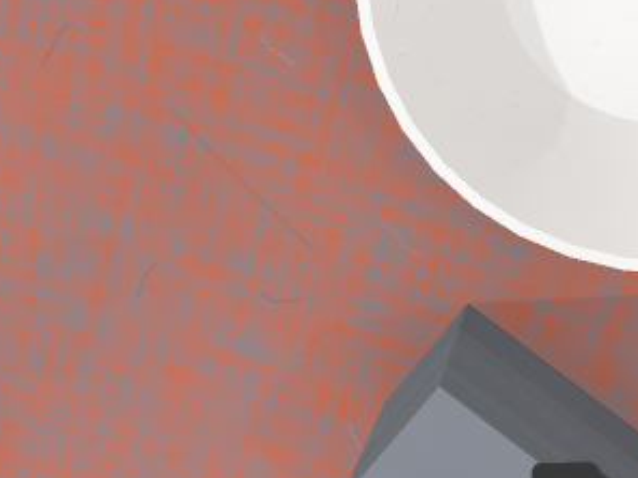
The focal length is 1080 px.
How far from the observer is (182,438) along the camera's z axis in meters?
0.328

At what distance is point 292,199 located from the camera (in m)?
0.301

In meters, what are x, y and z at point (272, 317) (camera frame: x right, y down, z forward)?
(-0.013, 0.023, 0.311)

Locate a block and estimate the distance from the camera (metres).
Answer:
(483, 455), 0.241 metres

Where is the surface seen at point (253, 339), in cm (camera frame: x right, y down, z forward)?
(-1.9, 2.9, 31.5)

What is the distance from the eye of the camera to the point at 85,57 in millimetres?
305

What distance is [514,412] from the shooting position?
0.832 ft

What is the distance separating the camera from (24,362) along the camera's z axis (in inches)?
13.19

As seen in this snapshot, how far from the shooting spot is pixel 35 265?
325 millimetres

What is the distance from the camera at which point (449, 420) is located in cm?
24.1

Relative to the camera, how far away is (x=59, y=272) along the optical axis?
32.4 cm
